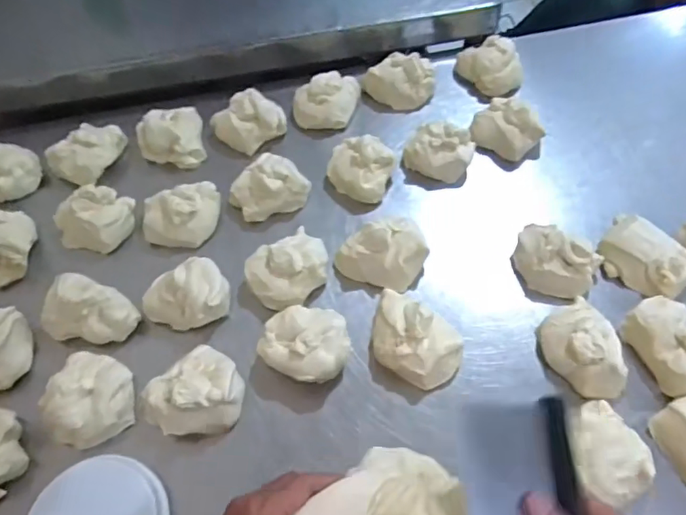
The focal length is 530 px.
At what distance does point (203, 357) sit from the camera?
0.627m

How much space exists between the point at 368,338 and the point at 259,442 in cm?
18.0

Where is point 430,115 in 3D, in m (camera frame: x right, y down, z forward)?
(0.149, -0.241, 0.903)

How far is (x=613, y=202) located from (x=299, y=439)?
54.9 cm

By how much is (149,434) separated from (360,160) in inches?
17.99

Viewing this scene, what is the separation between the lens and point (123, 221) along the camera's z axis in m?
0.751

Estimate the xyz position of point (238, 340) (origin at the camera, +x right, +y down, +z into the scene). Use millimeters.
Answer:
(-139, 110, 702)

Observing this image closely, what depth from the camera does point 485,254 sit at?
75.1 cm

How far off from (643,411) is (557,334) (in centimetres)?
12.9

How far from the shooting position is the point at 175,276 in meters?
0.661

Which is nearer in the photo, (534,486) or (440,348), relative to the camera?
(534,486)

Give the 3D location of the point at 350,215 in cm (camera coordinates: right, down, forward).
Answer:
(1.1, -6.1, 76.2)

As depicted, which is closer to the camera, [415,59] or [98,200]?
[98,200]

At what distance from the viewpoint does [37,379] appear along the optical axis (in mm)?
680

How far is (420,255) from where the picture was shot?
69.6cm

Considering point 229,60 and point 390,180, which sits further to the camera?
point 229,60

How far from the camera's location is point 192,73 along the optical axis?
0.936m

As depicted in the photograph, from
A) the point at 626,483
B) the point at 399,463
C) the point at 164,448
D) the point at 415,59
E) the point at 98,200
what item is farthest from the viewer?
the point at 415,59

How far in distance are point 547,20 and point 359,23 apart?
0.962m

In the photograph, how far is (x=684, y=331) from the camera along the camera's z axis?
0.615 metres

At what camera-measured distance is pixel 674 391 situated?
606 millimetres

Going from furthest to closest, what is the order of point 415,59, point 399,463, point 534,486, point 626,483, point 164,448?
point 415,59
point 164,448
point 626,483
point 399,463
point 534,486

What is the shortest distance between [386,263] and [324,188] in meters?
0.177
